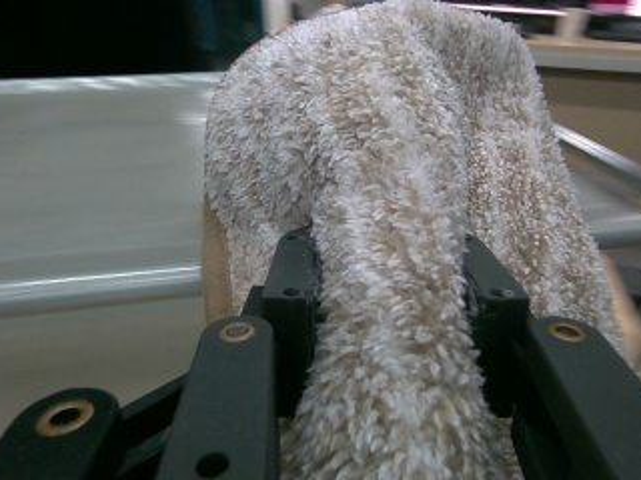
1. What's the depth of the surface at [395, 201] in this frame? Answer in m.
0.08 m
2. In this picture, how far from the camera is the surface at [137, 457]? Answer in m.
0.06 m
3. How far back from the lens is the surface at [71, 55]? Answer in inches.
51 in
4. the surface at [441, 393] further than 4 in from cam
nope
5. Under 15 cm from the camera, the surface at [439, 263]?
yep
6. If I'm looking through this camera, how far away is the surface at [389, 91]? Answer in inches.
4 in
